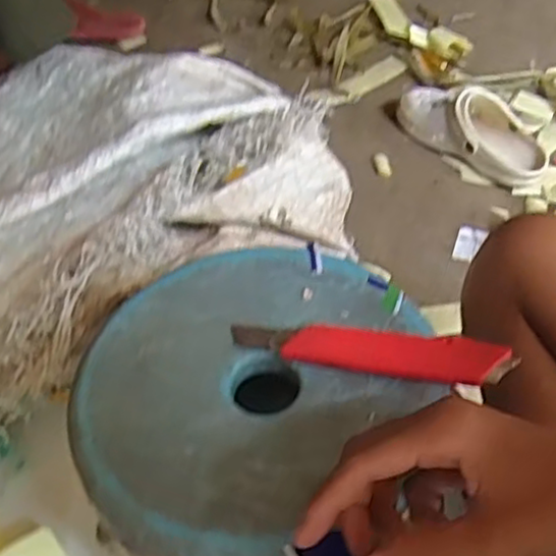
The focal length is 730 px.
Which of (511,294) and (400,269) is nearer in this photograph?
(511,294)

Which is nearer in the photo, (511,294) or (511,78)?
(511,294)

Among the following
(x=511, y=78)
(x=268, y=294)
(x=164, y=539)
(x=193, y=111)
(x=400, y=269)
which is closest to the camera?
(x=164, y=539)

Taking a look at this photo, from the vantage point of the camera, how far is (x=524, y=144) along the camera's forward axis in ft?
3.263

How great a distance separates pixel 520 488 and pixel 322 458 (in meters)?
0.131

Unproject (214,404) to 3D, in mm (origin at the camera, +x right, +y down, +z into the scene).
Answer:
(-36, 77, 438)

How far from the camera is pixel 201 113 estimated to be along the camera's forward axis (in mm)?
684

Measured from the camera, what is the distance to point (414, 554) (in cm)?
30.7

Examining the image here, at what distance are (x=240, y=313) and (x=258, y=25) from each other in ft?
3.077

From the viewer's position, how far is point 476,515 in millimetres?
303

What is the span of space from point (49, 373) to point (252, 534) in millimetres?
258

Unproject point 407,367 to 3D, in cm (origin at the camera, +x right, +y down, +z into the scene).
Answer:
(8.0, 5.5, 43.3)

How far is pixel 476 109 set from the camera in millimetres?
1046

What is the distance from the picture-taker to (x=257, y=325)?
0.474m

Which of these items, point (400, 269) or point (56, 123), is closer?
point (56, 123)

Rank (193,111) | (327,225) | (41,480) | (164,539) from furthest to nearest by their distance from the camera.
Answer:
(327,225), (193,111), (41,480), (164,539)

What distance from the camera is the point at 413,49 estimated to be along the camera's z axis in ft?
4.039

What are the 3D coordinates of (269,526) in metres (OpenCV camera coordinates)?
(-0.003, 0.131, 0.377)

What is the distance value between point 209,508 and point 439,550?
0.446 ft

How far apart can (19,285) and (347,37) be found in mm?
801

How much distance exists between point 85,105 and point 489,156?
1.780ft

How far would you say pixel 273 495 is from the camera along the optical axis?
390 mm

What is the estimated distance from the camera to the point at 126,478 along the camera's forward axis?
40.4 centimetres
